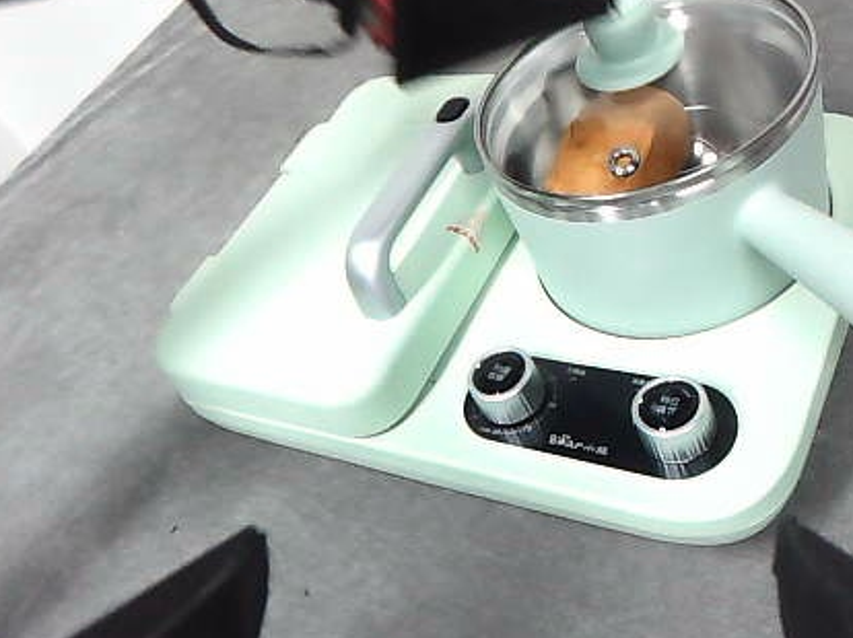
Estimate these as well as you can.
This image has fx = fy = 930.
If I'm looking through this camera, how far away is the steamer located at (x=658, y=245)? Report lengths in centimeters. Round it.
39 centimetres
How far should the fingers shift up or down, in the wrist frame, to be in line with the lid located at (x=718, y=48)? Report lengths in centimeters. Round it.
up by 4 centimetres
Do you know how far the fingertips are from the potato located at (x=625, y=147)? Report lengths in centimeters. Round it.
31 centimetres
